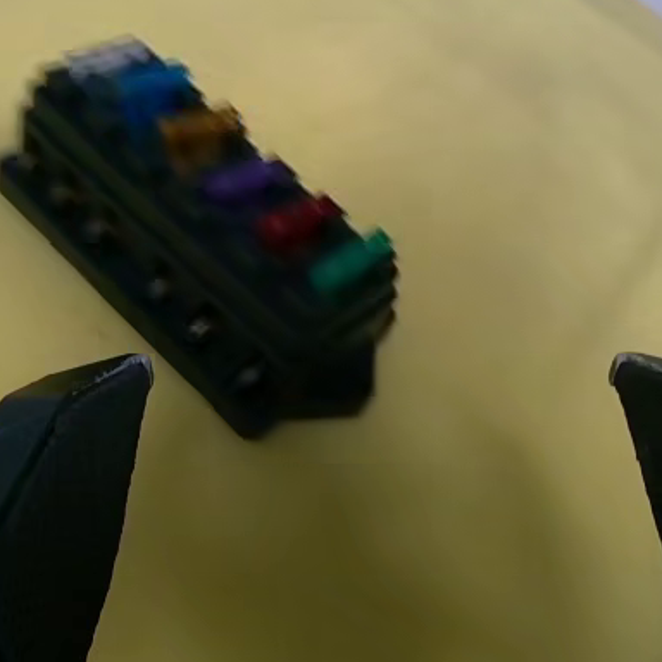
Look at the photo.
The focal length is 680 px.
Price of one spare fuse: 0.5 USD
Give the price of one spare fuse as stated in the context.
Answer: 0.5 USD
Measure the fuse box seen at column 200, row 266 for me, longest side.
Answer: 11.2 cm.
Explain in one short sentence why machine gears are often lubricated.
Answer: Lubrication reduces friction and wear between the gear teeth.
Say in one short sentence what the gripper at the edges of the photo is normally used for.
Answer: It is normally used for grasping and holding objects.
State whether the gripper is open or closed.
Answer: It is open.
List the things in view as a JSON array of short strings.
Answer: ["black block with a row of colored inserts", "two dark gripper fingers", "yellow surface"]
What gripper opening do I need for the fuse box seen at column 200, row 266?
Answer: 5.5 cm.
